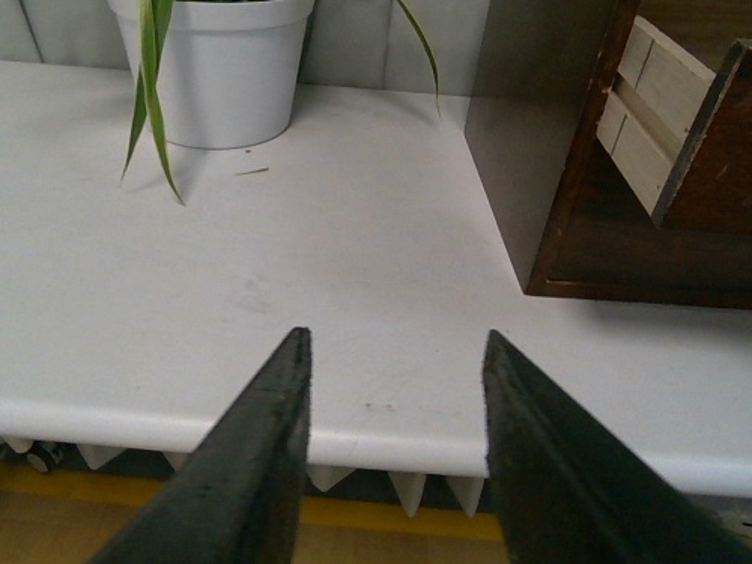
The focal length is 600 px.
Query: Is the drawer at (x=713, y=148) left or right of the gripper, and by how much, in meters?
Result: Right by 0.140 m.
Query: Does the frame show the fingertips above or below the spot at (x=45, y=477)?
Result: Above.
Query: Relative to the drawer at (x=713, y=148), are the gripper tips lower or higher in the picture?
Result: Lower.
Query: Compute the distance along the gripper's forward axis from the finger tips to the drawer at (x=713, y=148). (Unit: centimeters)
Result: 14.1 cm.
